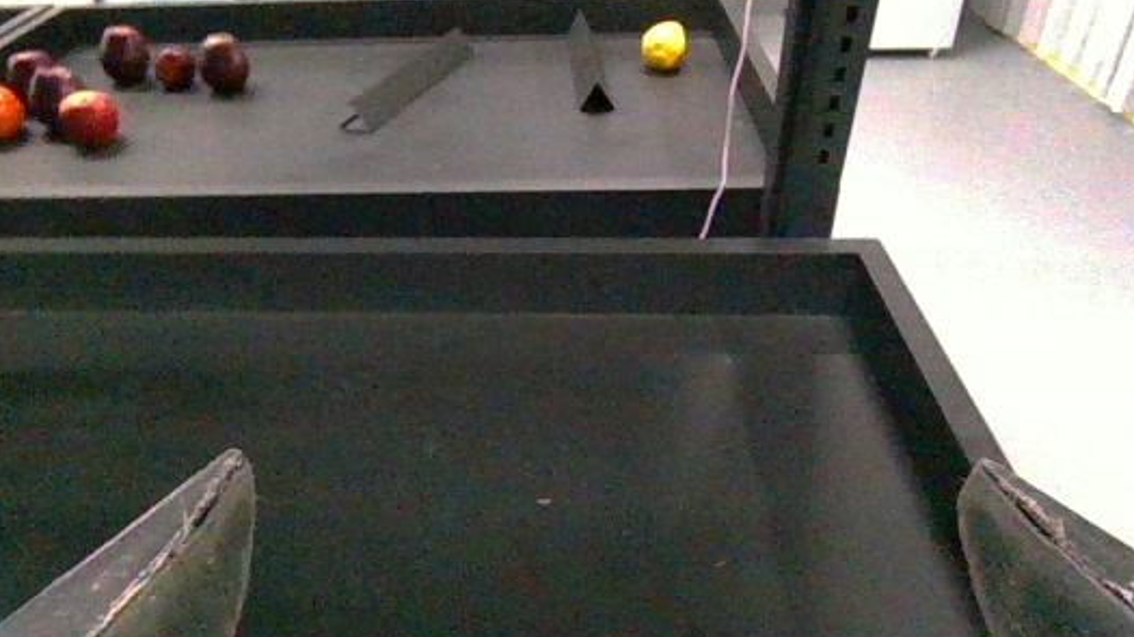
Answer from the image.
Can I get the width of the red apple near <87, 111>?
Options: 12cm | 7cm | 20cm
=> 7cm
